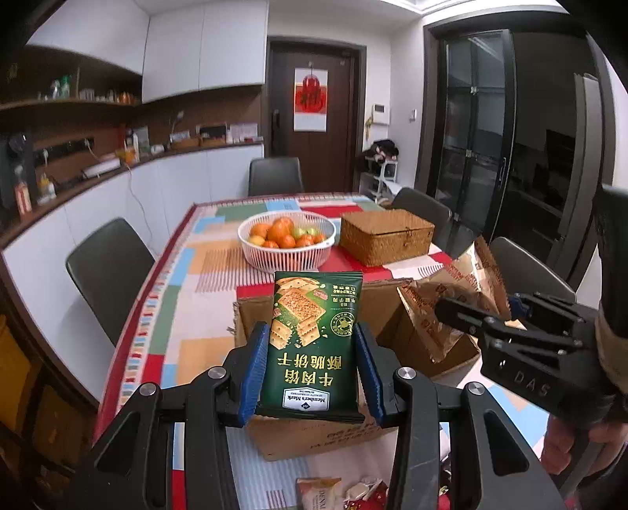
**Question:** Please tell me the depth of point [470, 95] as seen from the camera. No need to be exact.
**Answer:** about 1.1m

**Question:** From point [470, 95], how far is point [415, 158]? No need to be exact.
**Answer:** about 0.8m

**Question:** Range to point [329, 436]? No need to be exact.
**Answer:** about 0.2m

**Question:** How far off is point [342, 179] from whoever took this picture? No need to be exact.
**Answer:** about 2.5m

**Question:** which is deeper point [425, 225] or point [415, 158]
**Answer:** point [415, 158]

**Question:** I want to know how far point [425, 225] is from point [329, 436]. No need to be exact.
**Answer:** about 0.6m

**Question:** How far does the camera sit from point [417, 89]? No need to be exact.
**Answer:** about 1.5m

